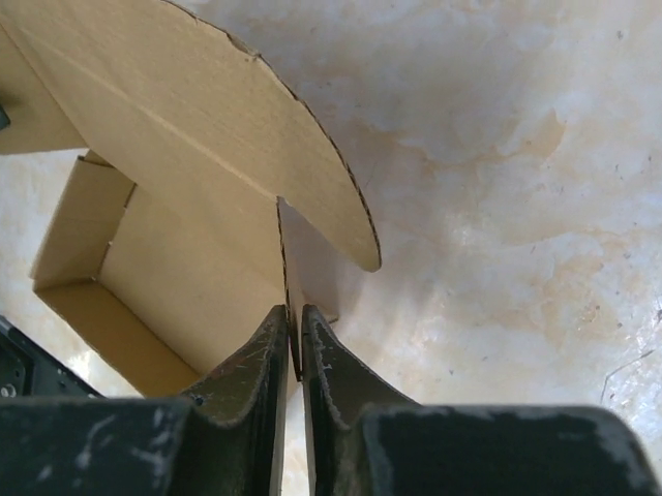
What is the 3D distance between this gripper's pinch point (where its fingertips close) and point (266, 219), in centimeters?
3.3

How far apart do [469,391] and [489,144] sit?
0.399 feet

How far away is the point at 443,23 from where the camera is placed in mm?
217

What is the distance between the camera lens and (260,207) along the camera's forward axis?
0.477 feet

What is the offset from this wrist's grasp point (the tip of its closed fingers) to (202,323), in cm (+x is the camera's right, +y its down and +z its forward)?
(-7.6, 3.0, 15.1)

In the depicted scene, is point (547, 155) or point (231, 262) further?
point (231, 262)

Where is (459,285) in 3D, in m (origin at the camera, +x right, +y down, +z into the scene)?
(0.063, 0.019, 0.225)

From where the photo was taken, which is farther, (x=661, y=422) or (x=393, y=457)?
(x=661, y=422)

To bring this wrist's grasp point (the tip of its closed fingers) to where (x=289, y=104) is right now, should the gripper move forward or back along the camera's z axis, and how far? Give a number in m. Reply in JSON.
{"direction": "back", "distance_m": 0.040}

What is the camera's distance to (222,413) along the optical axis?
0.212 feet

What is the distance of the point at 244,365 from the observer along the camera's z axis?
0.092 m

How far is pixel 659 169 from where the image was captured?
0.612 feet

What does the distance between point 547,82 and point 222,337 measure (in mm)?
232

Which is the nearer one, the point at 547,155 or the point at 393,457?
the point at 393,457

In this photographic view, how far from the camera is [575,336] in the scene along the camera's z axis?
20.5 centimetres

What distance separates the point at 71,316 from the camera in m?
0.301

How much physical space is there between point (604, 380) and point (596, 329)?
0.076 feet

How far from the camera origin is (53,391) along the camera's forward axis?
1.266 ft

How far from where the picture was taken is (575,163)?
0.199m

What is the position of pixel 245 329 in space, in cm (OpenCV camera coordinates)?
(-5.5, 5.2, 28.4)

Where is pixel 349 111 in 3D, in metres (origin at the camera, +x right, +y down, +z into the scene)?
(0.009, -0.074, 0.242)

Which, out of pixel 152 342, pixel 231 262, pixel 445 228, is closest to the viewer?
pixel 445 228

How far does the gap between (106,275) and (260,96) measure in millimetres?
282

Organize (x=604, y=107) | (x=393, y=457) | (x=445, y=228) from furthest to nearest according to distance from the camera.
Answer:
(x=445, y=228) > (x=604, y=107) > (x=393, y=457)

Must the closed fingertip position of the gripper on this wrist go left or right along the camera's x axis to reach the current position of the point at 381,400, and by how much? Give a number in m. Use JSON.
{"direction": "right", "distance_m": 0.020}

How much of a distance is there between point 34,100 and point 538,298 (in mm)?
259

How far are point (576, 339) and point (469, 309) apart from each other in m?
0.047
